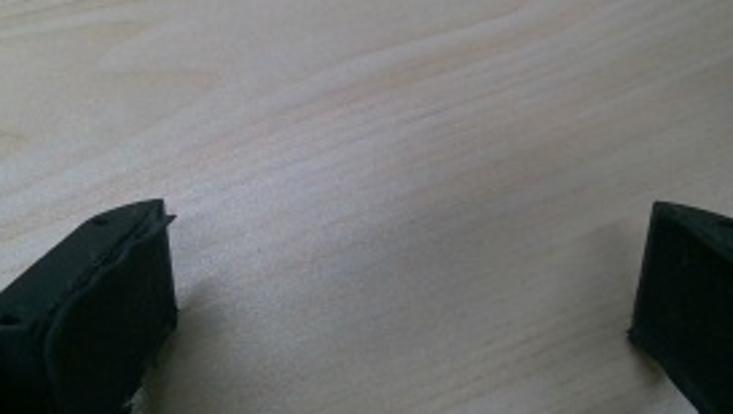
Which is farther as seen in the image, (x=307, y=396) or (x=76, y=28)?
(x=76, y=28)

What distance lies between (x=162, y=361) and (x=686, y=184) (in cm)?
11.1

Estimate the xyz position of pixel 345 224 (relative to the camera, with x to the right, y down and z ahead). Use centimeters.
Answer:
(-0.4, 0.3, 11.7)

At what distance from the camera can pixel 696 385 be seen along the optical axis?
0.276 ft

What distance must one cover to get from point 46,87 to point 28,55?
0.039ft

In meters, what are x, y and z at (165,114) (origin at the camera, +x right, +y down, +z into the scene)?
(-0.045, -0.021, 0.129)

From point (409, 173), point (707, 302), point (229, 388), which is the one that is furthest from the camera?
point (409, 173)

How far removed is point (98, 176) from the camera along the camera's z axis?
122 millimetres

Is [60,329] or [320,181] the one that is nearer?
[60,329]

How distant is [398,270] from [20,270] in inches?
2.90

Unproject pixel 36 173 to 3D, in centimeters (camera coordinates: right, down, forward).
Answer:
(-7.0, -0.7, 12.1)

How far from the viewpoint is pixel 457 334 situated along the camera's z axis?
0.108 meters

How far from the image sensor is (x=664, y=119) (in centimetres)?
13.1

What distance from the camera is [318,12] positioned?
0.472ft

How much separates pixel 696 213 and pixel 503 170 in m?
0.042

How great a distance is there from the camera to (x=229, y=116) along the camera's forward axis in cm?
12.9

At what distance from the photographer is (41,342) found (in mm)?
59

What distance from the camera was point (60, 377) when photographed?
60 millimetres

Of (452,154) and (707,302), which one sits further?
(452,154)

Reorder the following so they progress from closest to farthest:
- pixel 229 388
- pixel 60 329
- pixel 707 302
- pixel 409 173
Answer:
pixel 60 329 < pixel 707 302 < pixel 229 388 < pixel 409 173

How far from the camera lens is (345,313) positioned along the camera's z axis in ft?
0.358

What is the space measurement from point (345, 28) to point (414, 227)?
0.181 feet

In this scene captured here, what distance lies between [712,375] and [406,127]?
0.241 feet
